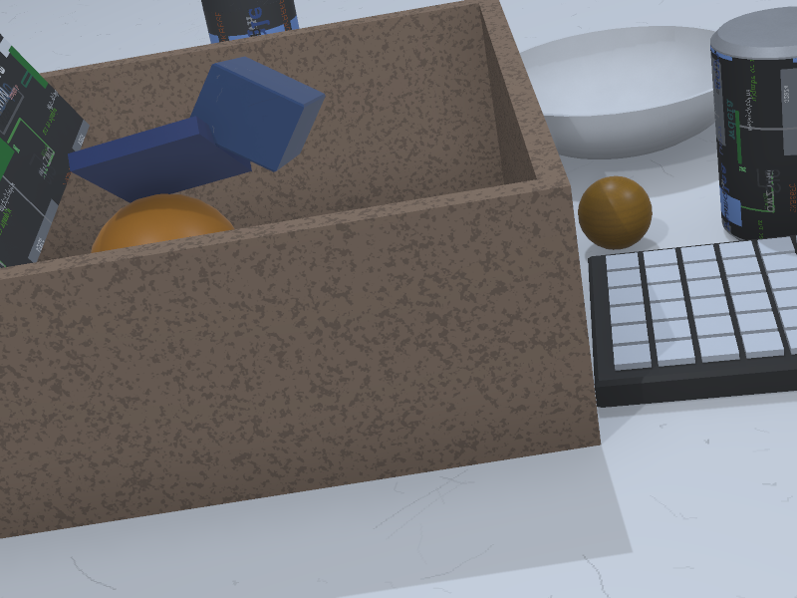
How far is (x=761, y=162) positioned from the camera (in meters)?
0.695

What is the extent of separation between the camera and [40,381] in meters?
0.563

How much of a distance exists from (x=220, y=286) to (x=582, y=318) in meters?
0.146

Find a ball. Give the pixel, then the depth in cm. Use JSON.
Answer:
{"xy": [615, 212], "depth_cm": 72.6}

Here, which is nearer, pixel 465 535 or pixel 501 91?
pixel 465 535

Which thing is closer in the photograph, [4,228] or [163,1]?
[4,228]

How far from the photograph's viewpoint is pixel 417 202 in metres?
0.542

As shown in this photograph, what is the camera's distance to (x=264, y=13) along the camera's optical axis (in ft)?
2.927

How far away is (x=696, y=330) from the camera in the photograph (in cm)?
62.4

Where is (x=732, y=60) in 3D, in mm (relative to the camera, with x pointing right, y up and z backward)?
(165, 118, -682)

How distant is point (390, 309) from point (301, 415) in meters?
0.061

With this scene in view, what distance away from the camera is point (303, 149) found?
2.715 ft

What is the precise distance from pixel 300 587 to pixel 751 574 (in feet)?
0.556

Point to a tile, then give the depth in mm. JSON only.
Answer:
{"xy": [157, 161], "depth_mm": 667}

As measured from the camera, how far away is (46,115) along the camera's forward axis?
0.741m

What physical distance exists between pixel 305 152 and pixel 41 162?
0.179m

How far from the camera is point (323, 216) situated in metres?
0.546

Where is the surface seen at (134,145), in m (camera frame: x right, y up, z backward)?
(-0.124, 0.073, -0.650)

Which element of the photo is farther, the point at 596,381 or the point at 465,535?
the point at 596,381
